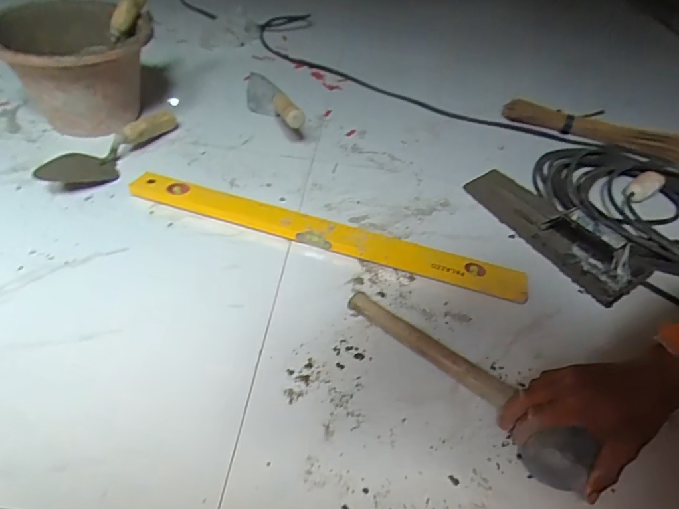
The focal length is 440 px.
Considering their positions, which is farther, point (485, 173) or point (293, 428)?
point (485, 173)

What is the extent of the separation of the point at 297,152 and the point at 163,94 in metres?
0.559

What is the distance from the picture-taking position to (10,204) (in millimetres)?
662

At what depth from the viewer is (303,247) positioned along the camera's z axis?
647 mm

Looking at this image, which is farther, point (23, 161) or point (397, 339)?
point (23, 161)

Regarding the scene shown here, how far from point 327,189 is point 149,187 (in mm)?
283

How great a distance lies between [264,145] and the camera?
0.856 m

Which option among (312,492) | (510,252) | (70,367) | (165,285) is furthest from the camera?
(510,252)

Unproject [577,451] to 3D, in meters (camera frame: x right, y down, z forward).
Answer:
(0.215, 0.178, 0.402)

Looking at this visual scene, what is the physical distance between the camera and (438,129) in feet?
3.261

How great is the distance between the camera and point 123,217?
0.658 meters

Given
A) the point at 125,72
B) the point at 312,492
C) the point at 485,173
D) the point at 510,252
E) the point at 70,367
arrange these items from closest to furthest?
the point at 312,492, the point at 70,367, the point at 510,252, the point at 125,72, the point at 485,173

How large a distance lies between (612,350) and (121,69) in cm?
84.1

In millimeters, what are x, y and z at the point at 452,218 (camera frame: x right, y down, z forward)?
(188, -59, 740)

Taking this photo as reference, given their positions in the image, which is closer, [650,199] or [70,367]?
[70,367]

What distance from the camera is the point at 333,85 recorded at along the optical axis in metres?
1.094

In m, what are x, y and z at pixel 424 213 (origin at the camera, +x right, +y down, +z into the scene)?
(0.142, -0.068, 0.739)

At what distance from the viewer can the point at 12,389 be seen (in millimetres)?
472

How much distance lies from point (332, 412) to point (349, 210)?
1.128ft

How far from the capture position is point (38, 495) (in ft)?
1.285

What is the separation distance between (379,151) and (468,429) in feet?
1.822

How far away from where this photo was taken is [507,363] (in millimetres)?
537

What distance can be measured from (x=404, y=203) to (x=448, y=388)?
1.113 feet
